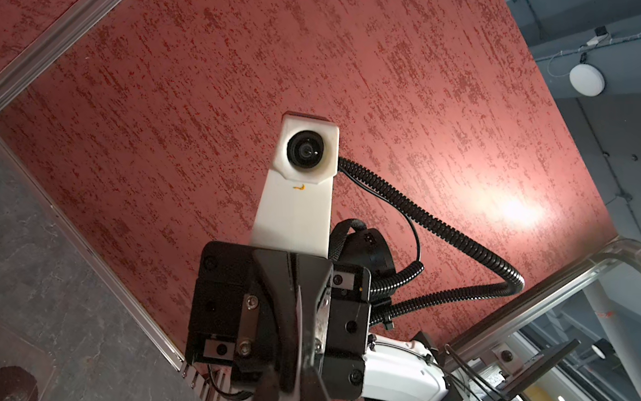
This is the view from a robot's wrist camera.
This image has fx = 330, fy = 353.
Which is more close to camera, point [219, 305] or point [332, 60]?
Answer:
Point [219, 305].
How far is point [396, 150] from me, looking through this camera, in m?
Answer:
Around 0.729 m.
Can you tell how far point [559, 139] is from the camera, in m?
Answer:
Around 0.758 m.
For this image, determine the depth of point [373, 148]. (Unit: m)
Answer:
Around 0.724 m.
How far from the camera would you say point [143, 139] is, in m?
Answer:
Around 0.666 m.
Give me the depth of point [239, 134]. (Unit: m)
Answer:
Around 0.686 m.
